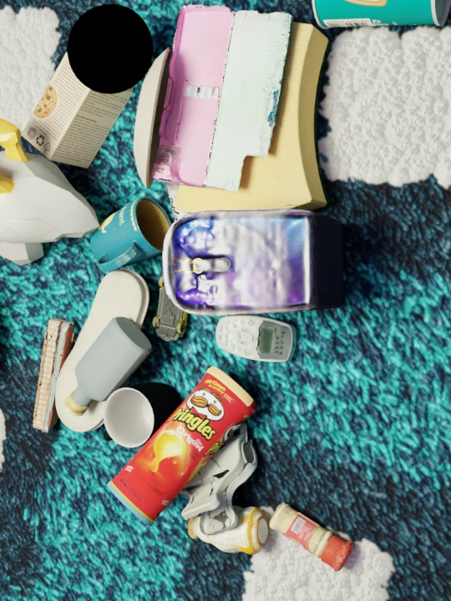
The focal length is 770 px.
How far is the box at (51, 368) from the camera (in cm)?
121.9
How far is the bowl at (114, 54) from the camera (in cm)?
103.6
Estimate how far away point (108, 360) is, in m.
1.079
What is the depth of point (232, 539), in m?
1.028
